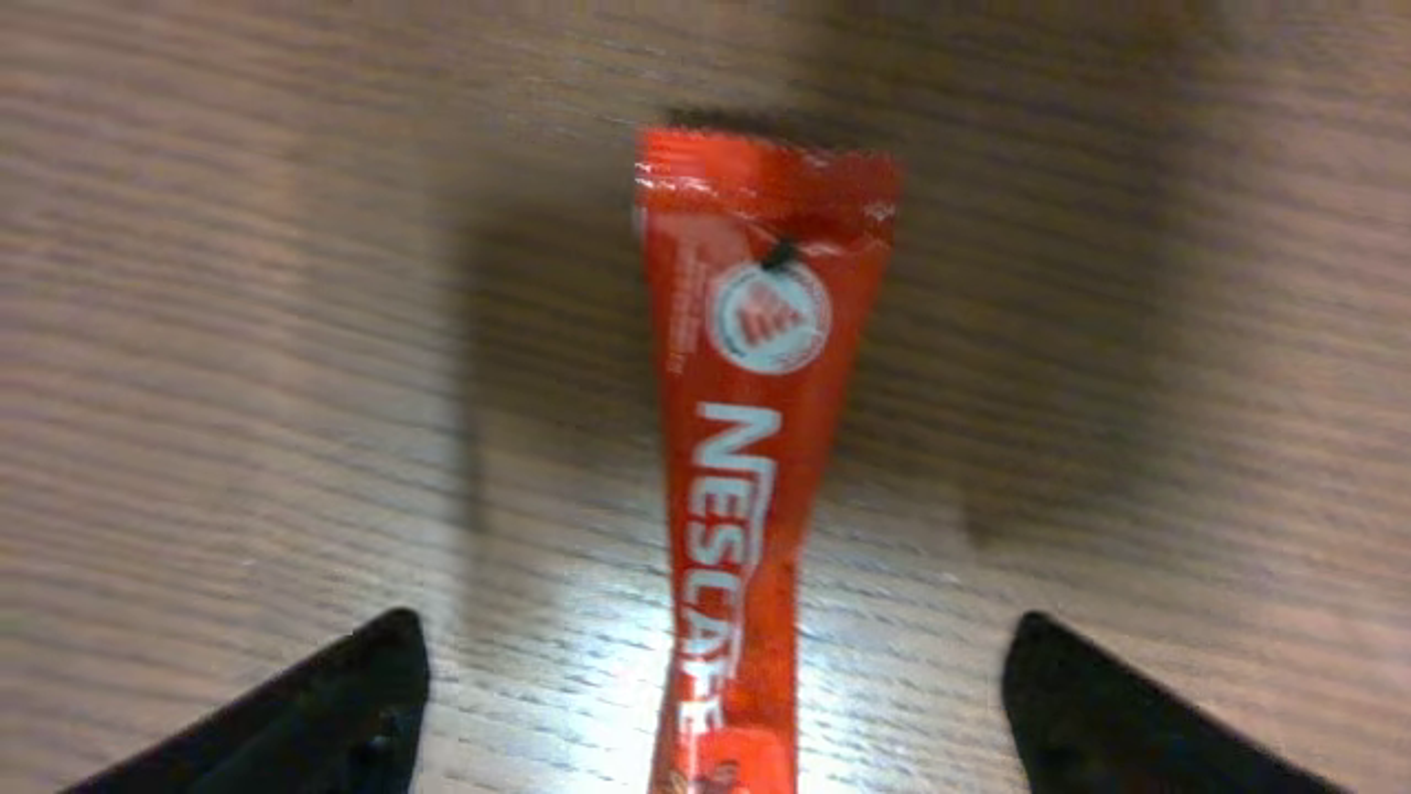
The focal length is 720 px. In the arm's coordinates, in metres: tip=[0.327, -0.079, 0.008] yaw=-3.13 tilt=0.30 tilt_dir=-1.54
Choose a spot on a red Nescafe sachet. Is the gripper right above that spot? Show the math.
Red Nescafe sachet: at (750, 442)
Going straight down, the gripper lands at: (703, 640)
Gap right in the picture ≈ 0.005 m
Gap up in the picture ≈ 0.028 m
Picture right, in the arm's axes = (cos(yaw), sin(yaw)) = (cos(-3.13), sin(-3.13)) = (-1.000, -0.012)
Picture up, in the arm's axes = (-sin(yaw), cos(yaw)) = (0.012, -1.000)
Move = gap right · picture right + gap up · picture up = 0.005 · (-1.000, -0.012) + 0.028 · (0.012, -1.000) = (-0.005, -0.028) m
Target = tip + move = (0.327, -0.079) + (-0.005, -0.028) = (0.322, -0.107) m
Length of the move = √((-0.005)² + (-0.028)²) = 0.028 m
Lined up (within 0.02 m)? 0.028 ≥ 0.02, so no
